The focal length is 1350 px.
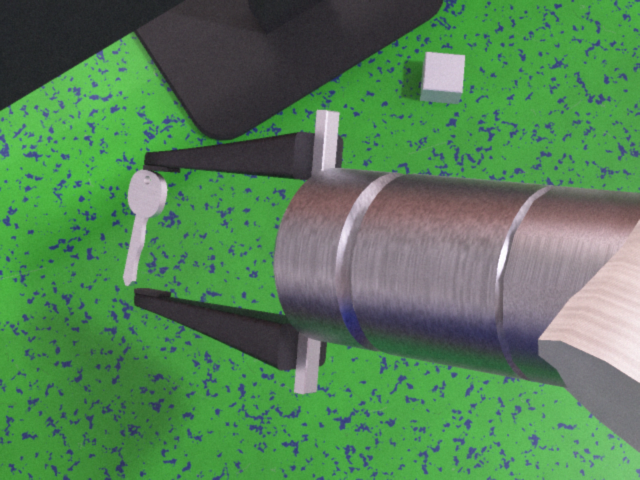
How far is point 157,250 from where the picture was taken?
99.0cm

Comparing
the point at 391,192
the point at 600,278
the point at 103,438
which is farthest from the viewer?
the point at 103,438

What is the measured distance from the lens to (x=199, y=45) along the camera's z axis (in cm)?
101.2

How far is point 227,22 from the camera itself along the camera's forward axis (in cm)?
101.6

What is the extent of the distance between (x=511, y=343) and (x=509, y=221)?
0.04 m

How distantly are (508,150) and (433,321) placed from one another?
0.55 metres

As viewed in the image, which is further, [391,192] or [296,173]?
[296,173]

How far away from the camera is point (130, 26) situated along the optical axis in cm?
92.3

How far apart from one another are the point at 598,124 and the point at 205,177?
0.976 ft

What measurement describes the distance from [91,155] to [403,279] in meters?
0.57

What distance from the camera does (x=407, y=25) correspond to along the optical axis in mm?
1016

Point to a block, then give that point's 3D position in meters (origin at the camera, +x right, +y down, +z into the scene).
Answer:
[442,77], at (0.090, -0.119, 0.987)

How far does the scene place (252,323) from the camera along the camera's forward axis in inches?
21.82

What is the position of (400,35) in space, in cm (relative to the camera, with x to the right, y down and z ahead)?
(6.1, -15.5, 101.6)

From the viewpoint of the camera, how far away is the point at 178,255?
0.99 m

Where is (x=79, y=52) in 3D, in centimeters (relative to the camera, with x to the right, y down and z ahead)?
(-16.3, -12.7, 91.2)

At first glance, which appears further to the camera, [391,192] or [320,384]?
[320,384]

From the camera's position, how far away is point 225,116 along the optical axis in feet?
3.28
